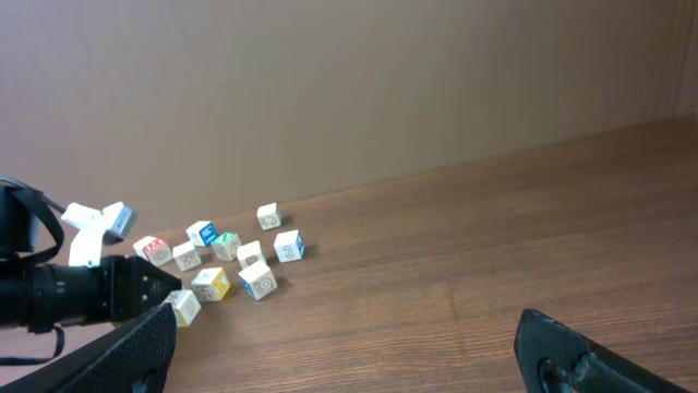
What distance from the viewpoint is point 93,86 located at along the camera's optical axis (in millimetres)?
561

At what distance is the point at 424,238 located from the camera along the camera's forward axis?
43.9 cm

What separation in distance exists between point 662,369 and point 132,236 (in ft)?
2.520

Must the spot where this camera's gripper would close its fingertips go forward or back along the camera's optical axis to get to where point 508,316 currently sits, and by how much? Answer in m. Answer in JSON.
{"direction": "forward", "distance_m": 0.210}

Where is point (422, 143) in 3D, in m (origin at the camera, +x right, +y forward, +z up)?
(0.131, 0.601, 0.088)

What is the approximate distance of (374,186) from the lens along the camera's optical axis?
615 millimetres

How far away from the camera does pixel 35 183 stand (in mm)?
635

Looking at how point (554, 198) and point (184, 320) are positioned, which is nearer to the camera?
point (184, 320)

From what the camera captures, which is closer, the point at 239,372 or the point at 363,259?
the point at 239,372

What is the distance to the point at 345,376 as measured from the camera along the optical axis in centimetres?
29.2

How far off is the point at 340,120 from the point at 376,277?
0.290m

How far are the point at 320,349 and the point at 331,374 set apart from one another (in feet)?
0.100

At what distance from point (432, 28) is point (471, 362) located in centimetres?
45.5

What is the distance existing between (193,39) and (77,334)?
0.433 meters

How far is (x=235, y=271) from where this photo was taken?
0.480 meters

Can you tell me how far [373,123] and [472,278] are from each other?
1.045 feet

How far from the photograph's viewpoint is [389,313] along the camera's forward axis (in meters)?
0.341

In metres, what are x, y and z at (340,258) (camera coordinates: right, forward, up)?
(-0.006, 0.444, -0.078)

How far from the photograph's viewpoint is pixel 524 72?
21.68 inches

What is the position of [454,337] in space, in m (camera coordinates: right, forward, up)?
(0.092, 0.299, -0.121)

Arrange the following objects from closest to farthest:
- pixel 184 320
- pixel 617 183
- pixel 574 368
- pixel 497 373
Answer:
pixel 574 368
pixel 497 373
pixel 184 320
pixel 617 183

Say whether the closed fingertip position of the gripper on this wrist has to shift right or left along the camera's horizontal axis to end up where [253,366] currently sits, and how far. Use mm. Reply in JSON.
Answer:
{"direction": "left", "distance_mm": 85}

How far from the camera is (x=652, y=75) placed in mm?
549

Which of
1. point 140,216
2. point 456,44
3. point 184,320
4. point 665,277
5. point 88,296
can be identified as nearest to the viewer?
point 665,277

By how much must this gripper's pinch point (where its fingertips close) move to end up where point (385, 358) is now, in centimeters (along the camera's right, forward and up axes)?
(3.4, 20.3, -10.2)

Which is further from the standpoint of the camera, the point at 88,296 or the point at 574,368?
the point at 88,296

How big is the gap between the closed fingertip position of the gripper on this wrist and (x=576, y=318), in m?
0.276
